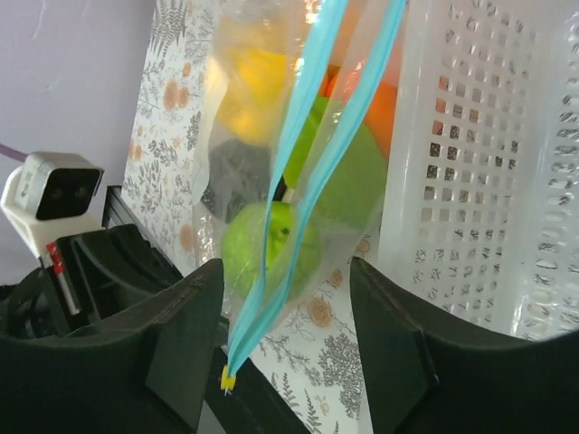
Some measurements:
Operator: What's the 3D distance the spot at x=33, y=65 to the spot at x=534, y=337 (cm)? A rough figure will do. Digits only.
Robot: 71
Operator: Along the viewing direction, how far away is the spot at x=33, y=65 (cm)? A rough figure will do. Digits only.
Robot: 54
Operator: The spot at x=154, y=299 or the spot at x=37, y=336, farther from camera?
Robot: spot at x=37, y=336
